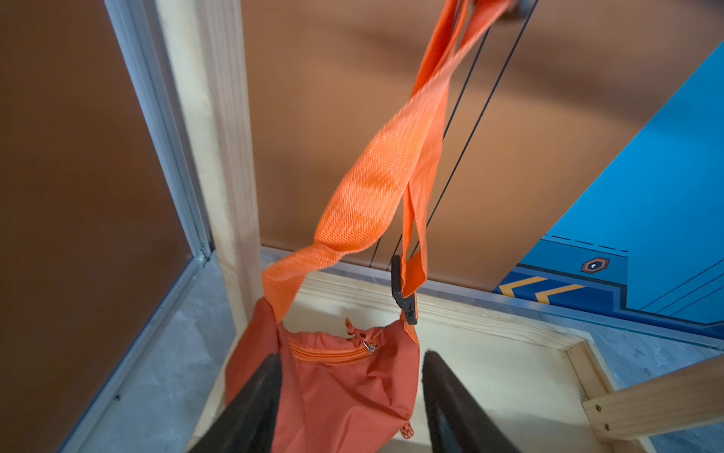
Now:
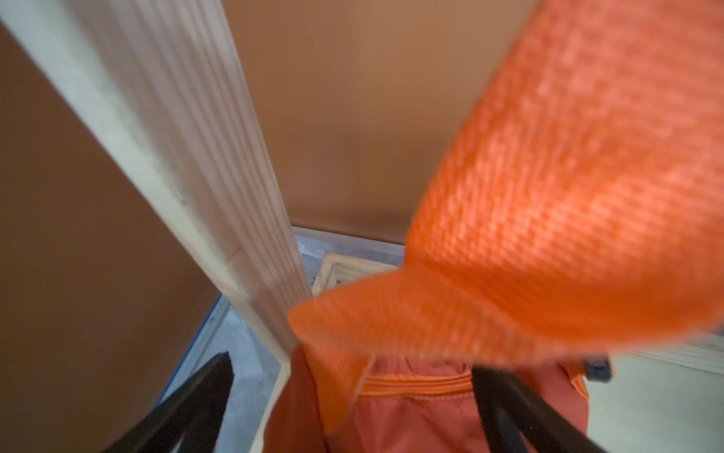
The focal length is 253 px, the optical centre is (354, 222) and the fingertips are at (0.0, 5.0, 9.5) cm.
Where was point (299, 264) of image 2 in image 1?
[261, 260]
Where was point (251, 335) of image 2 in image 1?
[198, 329]
